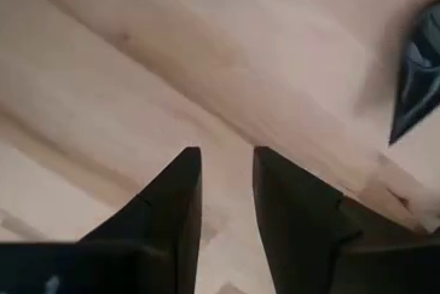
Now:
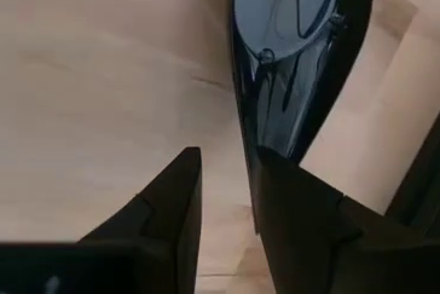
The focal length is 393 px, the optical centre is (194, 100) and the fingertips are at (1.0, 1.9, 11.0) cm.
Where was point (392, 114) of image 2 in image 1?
out of view
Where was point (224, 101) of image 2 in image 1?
[386, 87]
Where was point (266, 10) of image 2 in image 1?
[422, 45]
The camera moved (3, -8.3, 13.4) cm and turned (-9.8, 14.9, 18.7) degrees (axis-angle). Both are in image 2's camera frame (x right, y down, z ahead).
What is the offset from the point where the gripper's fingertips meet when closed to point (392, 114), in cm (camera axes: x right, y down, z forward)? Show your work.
Same point in image 1: out of view, so can't triangulate
Depth ≈ 16.4 cm
Right of the camera = (x − centre x) × depth / focal length = (392 − 194) × 16.4 / 393 = 8.3 cm
Down from the camera = (y − centre y) × depth / focal length = (114 − 100) × 16.4 / 393 = 0.6 cm
Offset = (right, down, depth) − fingertips = (8.3, 0.6, 16.4) − (1.0, 1.9, 11.0) = (7.3, -1.3, 5.4) cm
Between the fingers? no
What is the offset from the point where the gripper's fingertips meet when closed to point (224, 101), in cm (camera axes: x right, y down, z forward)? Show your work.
Same point in image 1: (386, 87)
Lens distortion: small
Corrected for the turn = (386, 87) rotated by (9.8, -14.9, -18.7) degrees = (253, -19)
Parallax in y = -19 − 101 = -120 px
Pixels from centre = -19 − 100 = -119 px
Depth = (focal length × move down − pixels from centre × move ahead) / parallax = (393 × (-8.3) − (-119) × 13.4) / (-120) = (-3261.9 − (-1594.6)) / (-120) = -1667.3 / (-120) = 13.9 cm
Right of the camera = (x − centre x) × depth / focal length = (224 − 194) × 13.9 / 393 = 1.1 cm
Down from the camera = (y − centre y) × depth / focal length = (101 − 100) × 13.9 / 393 = 0.0 cm
Offset = (right, down, depth) − fingertips = (1.1, 0.0, 13.9) − (1.0, 1.9, 11.0) = (0.1, -1.9, 2.9) cm
Between the fingers? no
